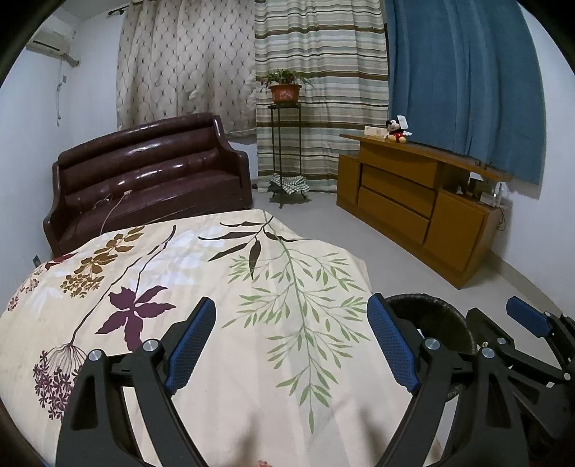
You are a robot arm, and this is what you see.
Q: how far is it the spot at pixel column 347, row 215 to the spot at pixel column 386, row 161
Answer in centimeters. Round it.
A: 65 centimeters.
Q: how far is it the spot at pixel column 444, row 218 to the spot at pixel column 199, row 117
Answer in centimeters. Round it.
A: 230 centimeters.
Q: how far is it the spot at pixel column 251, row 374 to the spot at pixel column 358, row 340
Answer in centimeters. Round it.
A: 11 centimeters.
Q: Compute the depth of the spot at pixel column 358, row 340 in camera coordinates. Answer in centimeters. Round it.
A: 21 centimeters.
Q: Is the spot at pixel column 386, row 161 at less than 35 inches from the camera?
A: No.
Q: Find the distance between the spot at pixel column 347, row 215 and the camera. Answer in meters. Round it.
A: 1.85 meters.
